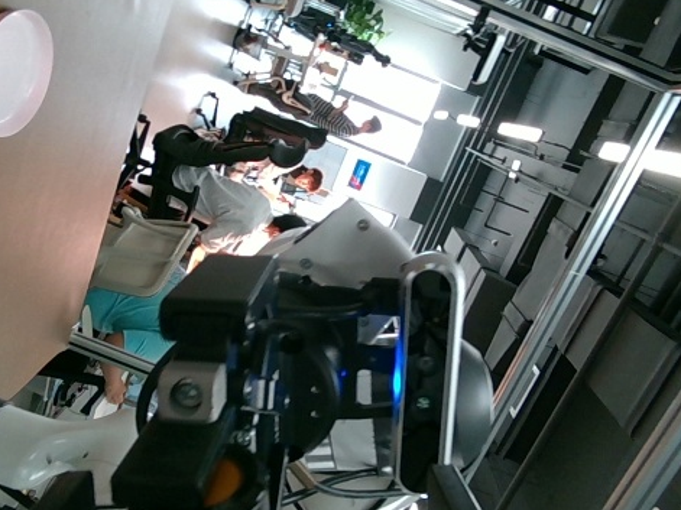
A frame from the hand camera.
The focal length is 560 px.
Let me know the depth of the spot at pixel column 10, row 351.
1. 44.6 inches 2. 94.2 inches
1
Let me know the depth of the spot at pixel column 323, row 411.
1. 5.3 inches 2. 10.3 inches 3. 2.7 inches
2
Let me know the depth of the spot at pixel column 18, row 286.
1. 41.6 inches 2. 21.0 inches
1
